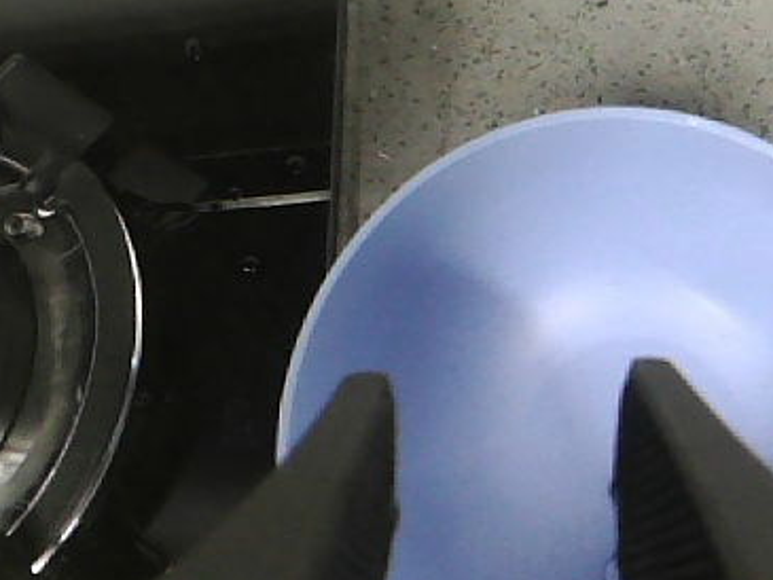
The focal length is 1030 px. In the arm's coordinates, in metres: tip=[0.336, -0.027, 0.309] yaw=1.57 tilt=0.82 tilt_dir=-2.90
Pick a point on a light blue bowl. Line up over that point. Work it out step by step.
Light blue bowl: at (577, 244)
Spot straight below the gripper: (690, 547)
Error right in the picture ≈ -0.021 m
Error up in the picture ≈ 0.078 m
Picture right, in the arm's axes = (cos(yaw), sin(yaw)) = (cos(1.57), sin(1.57)) = (0.001, 1.000)
Picture up, in the arm's axes = (-sin(yaw), cos(yaw)) = (-1.000, 0.001)
Move = error right × picture right + error up × picture up = -0.021 × (0.001, 1.000) + 0.078 × (-1.000, 0.001) = (-0.078, -0.021) m
Target = tip + move = (0.336, -0.027) + (-0.078, -0.021) = (0.258, -0.048) m
Distance to move = √((-0.078)² + (-0.021)²) = 0.081 m
Lined up to begin with (within 0.02 m)? 0.081 ≥ 0.02, so no
